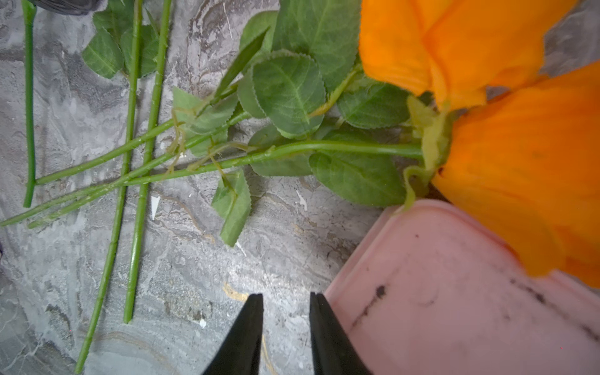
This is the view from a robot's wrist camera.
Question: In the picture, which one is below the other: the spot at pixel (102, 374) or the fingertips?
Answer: The spot at pixel (102, 374).

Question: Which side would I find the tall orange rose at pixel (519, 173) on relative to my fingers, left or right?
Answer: right

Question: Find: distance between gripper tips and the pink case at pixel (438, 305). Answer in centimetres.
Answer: 6

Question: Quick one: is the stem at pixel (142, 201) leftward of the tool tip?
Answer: Yes.

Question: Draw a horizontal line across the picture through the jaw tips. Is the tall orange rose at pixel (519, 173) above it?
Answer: Yes.

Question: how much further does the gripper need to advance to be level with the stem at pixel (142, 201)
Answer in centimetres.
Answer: 9

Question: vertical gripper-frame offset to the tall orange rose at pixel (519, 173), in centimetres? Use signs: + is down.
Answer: -6

